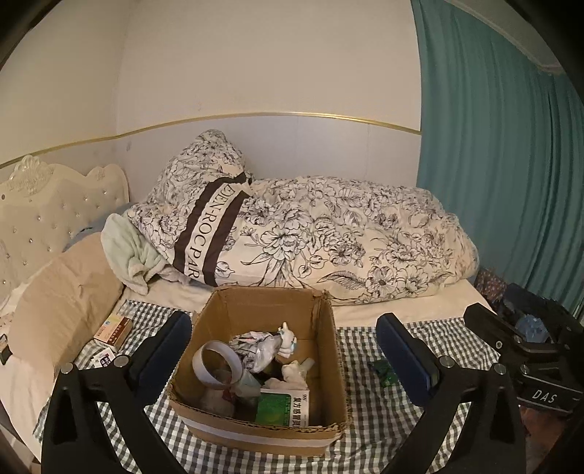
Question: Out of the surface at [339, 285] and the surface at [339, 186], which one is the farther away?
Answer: the surface at [339, 186]

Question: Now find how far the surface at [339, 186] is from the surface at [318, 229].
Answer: ~264 mm

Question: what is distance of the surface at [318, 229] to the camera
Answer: ~624 mm

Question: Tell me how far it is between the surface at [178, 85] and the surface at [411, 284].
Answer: ~1615 mm

